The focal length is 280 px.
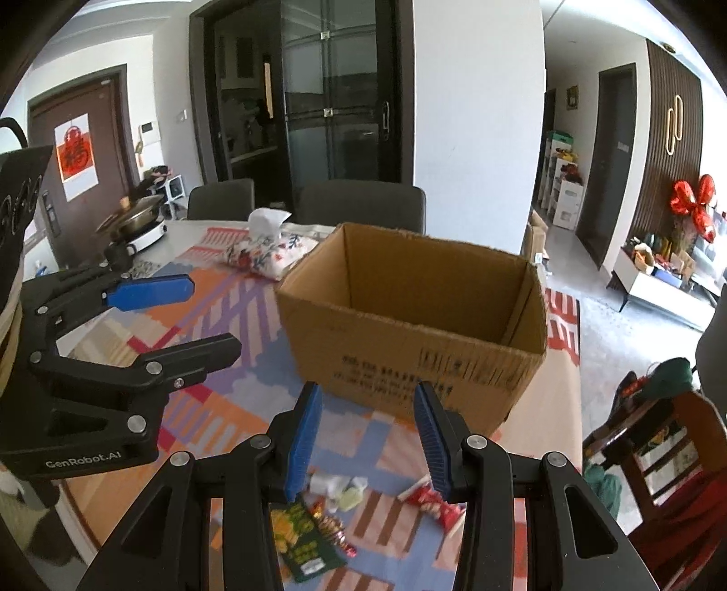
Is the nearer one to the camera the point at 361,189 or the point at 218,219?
the point at 361,189

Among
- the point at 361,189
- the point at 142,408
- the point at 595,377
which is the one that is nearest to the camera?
the point at 142,408

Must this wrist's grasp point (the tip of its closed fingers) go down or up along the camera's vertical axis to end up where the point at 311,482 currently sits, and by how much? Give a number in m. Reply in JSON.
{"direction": "down", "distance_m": 0.124}

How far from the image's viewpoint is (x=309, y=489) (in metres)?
0.225

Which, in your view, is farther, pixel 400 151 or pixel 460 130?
pixel 400 151

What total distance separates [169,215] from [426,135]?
197.6cm

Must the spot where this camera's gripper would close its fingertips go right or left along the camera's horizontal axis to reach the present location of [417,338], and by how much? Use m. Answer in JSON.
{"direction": "right", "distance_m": 0.035}

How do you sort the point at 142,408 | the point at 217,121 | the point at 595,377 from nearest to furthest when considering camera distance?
the point at 142,408 < the point at 595,377 < the point at 217,121

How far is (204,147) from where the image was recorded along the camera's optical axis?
5.030 ft

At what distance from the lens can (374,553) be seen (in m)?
0.184

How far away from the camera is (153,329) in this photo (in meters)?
0.422

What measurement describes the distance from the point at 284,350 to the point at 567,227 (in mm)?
3626

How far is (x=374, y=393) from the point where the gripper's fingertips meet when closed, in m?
0.159

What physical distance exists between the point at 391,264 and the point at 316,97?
4.853 ft

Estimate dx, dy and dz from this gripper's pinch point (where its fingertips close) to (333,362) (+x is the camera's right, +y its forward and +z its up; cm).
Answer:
(-3.5, 14.2, -1.2)

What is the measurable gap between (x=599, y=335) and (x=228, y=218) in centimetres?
213.1

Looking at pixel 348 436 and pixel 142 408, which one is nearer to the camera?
pixel 142 408

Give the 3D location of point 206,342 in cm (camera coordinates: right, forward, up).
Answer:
(-7.4, 11.3, -1.3)

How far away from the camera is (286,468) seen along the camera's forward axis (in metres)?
0.070

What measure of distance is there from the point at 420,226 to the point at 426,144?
0.750m

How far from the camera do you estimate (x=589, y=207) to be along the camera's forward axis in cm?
226.9

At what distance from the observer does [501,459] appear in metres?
0.067

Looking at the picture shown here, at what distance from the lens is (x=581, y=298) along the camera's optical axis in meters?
1.655

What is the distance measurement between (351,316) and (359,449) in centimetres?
15.3

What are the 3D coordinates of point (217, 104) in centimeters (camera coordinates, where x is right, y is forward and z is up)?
(-110.1, 140.5, 153.2)

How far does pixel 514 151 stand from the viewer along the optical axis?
99.9 centimetres

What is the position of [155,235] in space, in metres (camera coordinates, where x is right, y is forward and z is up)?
(-0.740, 0.743, 0.271)
